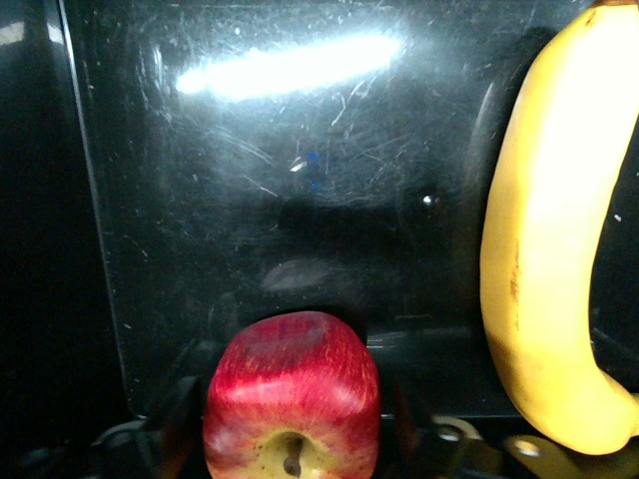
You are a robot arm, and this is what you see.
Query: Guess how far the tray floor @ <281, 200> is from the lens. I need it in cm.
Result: It's 17.0 cm away.
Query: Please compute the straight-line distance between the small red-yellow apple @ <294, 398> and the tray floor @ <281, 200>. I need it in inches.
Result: Somewhere around 3.3 in.
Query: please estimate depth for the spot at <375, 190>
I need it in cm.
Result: Somewhere near 16.9 cm.
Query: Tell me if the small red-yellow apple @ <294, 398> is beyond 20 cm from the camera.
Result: no
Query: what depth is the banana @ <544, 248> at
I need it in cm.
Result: Depth: 13.9 cm.
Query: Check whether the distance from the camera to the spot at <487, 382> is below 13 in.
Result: yes
